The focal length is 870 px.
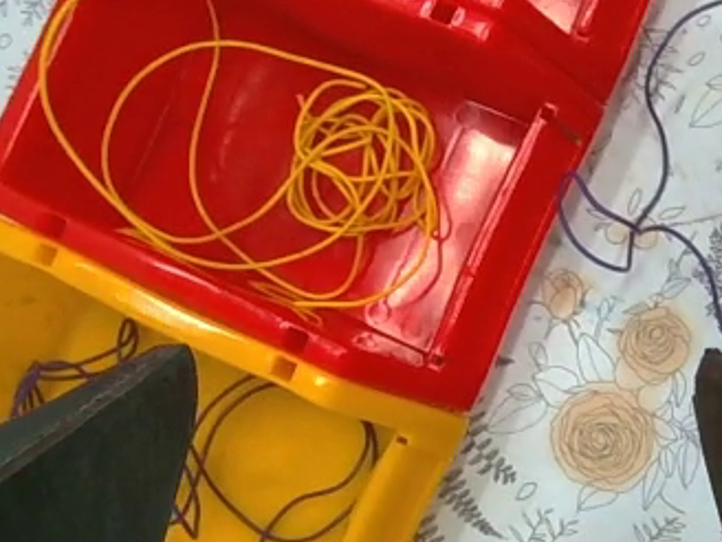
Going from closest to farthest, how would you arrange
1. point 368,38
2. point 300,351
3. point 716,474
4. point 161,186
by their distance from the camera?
1. point 716,474
2. point 300,351
3. point 368,38
4. point 161,186

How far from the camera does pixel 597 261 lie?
326 mm

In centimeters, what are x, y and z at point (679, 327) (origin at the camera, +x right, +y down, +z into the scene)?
(12.1, 2.1, 31.9)

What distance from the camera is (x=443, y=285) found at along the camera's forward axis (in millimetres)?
337

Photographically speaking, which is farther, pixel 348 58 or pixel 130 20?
pixel 348 58

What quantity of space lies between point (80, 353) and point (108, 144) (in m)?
0.089

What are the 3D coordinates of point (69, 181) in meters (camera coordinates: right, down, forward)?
(-0.101, -0.031, 0.312)

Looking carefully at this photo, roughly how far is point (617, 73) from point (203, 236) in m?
0.174

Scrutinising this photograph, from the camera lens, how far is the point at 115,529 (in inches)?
4.75

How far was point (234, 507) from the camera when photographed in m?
0.349

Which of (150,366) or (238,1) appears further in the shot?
(238,1)

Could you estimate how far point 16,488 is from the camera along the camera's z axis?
95 millimetres

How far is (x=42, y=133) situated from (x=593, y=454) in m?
0.228

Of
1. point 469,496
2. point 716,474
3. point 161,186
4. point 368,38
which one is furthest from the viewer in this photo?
point 161,186

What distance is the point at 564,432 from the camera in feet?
1.070

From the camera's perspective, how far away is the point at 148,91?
34.5 cm

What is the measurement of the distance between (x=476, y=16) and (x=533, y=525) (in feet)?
0.621

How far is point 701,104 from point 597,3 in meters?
0.067

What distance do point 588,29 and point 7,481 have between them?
0.816ft

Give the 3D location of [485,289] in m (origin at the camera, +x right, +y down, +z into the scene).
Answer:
(0.043, 0.006, 0.296)

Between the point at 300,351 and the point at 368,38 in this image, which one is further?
the point at 368,38

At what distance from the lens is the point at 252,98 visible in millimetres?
359

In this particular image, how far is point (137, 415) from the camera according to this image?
5.07 inches
